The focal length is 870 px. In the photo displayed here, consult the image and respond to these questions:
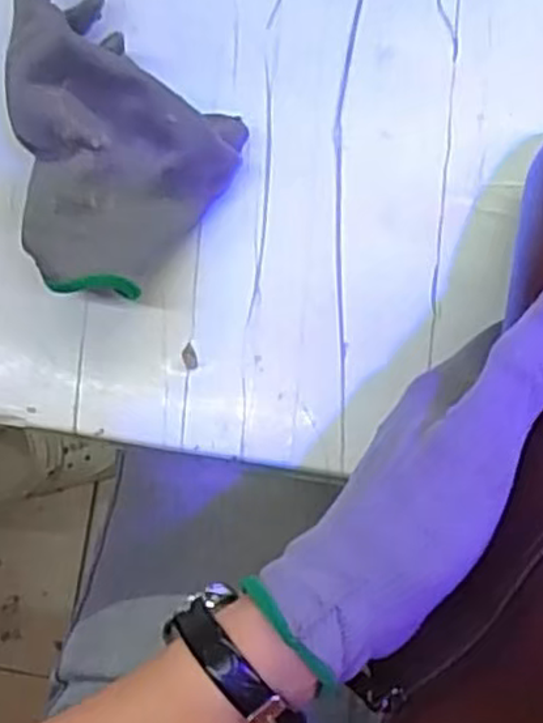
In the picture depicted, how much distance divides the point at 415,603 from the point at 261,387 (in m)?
0.13

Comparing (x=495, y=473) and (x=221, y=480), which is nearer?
(x=495, y=473)

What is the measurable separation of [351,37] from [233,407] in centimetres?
16.3

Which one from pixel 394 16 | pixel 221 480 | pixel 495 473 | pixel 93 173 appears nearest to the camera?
pixel 495 473

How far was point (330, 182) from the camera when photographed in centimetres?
36.9

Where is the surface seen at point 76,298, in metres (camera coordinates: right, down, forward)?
(-0.082, -0.026, 0.364)

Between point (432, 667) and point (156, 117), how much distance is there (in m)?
0.22

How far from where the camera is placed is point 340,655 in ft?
0.83

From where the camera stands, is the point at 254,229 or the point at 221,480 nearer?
the point at 254,229

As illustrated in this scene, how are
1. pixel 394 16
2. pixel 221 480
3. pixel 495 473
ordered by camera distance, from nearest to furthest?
1. pixel 495 473
2. pixel 394 16
3. pixel 221 480

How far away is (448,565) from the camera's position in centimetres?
25.5

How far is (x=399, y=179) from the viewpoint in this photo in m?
0.37

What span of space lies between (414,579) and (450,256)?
6.11 inches

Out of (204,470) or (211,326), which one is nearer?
(211,326)

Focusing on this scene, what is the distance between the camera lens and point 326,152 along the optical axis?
1.214 ft

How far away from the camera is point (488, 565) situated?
0.844 ft

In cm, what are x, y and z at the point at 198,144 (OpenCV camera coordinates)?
(-2.9, -8.4, 34.4)

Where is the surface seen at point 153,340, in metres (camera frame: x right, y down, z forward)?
(-0.049, -0.008, 0.362)

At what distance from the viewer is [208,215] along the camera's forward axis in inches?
14.40

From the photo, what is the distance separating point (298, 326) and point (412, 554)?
5.19 inches

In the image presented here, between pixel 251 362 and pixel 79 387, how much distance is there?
7.3cm

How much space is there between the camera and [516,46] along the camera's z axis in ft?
1.22

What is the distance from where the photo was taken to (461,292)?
0.36 metres
